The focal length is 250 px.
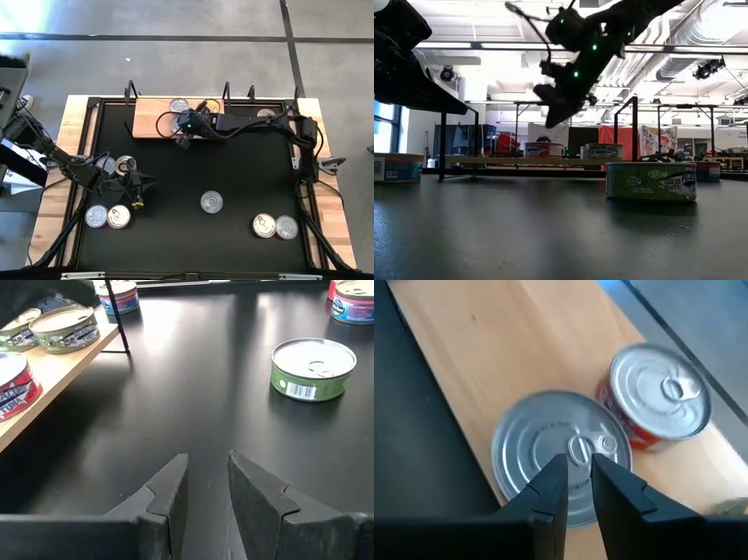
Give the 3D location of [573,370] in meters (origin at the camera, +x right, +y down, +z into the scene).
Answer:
(0.011, -0.043, 0.221)

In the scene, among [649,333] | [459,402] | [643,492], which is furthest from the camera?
[649,333]

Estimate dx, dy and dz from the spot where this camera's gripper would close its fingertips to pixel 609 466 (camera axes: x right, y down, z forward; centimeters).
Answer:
(0.8, -0.2, -2.1)

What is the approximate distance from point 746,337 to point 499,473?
226.3 centimetres

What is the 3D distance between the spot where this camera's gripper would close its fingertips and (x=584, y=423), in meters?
0.06

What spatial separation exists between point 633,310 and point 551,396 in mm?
1717

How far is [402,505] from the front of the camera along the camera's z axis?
0.606 feet

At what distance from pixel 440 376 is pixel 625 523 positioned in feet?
0.56

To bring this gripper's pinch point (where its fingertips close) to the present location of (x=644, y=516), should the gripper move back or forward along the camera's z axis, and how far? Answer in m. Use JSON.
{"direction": "back", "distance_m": 0.052}

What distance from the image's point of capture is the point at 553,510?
61 millimetres

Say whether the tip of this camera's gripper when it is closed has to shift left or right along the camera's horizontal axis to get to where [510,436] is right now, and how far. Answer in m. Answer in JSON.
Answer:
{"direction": "left", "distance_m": 0.039}

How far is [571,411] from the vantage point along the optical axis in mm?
164

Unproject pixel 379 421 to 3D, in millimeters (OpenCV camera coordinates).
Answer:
(-149, 1, 204)

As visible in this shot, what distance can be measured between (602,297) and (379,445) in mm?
251

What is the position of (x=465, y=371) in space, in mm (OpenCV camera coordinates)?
(-73, -37, 193)

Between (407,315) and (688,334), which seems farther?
(688,334)

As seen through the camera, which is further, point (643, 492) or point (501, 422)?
point (501, 422)

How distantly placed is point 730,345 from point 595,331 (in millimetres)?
1920

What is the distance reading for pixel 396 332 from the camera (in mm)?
242

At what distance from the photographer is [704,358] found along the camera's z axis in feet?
5.32

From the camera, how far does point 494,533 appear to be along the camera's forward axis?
3.5cm

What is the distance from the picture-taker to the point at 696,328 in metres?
1.73

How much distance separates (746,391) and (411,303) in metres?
1.89

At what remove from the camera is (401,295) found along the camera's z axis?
0.681 ft

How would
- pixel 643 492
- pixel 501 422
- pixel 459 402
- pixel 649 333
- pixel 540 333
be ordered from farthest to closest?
pixel 649 333, pixel 540 333, pixel 459 402, pixel 501 422, pixel 643 492

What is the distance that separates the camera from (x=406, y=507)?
0.607 ft

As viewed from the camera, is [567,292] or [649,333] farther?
[649,333]
